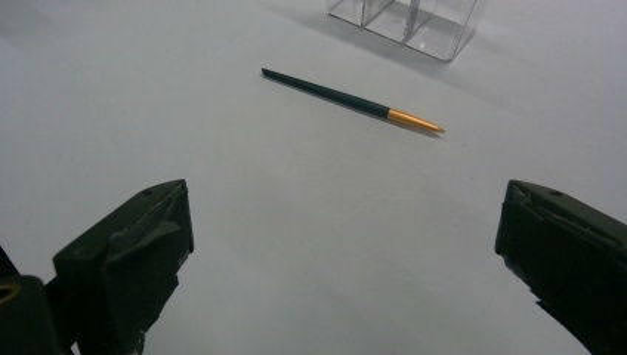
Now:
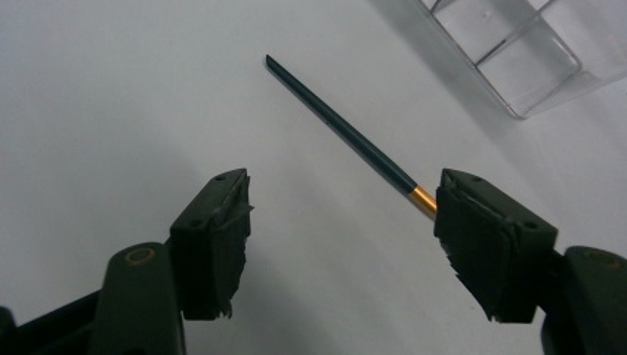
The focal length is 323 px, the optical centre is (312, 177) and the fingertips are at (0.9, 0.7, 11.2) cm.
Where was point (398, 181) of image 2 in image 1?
[376, 111]
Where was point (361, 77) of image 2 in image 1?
[329, 67]
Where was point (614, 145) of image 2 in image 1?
[519, 62]
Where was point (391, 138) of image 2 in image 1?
[361, 92]
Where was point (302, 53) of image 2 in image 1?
[285, 64]
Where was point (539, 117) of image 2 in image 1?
[458, 59]
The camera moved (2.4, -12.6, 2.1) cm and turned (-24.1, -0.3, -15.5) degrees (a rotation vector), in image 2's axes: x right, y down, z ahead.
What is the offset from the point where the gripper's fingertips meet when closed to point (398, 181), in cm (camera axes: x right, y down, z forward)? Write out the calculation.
Same point in image 1: (376, 111)
Lens distortion: small
With the camera's turn undone = (376, 111) rotated by (24.1, 0.3, 15.5) degrees = (429, -27)
Disparity in y = -27 − 181 = -208 px
Pixels from centre = -27 − 177 = -204 px
Depth = (focal length × move down − pixels from centre × move ahead) / disparity = (323 × (-12.6) − (-204) × 2.1) / (-208) = (-4069.8 − (-428.4)) / (-208) = -3641.4 / (-208) = 17.5 cm
Right of the camera = (x − centre x) × depth / focal length = (398 − 312) × 17.5 / 323 = 4.7 cm
Down from the camera = (y − centre y) × depth / focal length = (181 − 177) × 17.5 / 323 = 0.2 cm
From the fingertips = (right, down, depth) − fingertips = (4.7, 0.2, 17.5) − (0.9, 0.7, 11.2) = (3.8, -0.5, 6.3) cm
If I closed now, would that point be between the fingertips? no
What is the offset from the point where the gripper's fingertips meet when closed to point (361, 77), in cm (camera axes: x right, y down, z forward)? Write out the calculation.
Same point in image 1: (329, 67)
Lens distortion: small
With the camera's turn undone = (329, 67) rotated by (24.1, 0.3, 15.5) degrees = (395, -108)
Disparity in y = -108 − 77 = -185 px
Pixels from centre = -108 − 177 = -285 px
Depth = (focal length × move down − pixels from centre × move ahead) / disparity = (323 × (-12.6) − (-285) × 2.1) / (-185) = (-4069.8 − (-598.5)) / (-185) = -3471.3 / (-185) = 18.8 cm
Right of the camera = (x − centre x) × depth / focal length = (361 − 312) × 18.8 / 323 = 2.9 cm
Down from the camera = (y − centre y) × depth / focal length = (77 − 177) × 18.8 / 323 = -5.8 cm
From the fingertips = (right, down, depth) − fingertips = (2.9, -5.8, 18.8) − (0.9, 0.7, 11.2) = (2.0, -6.5, 7.6) cm
If I closed now, would that point be between the fingertips? no
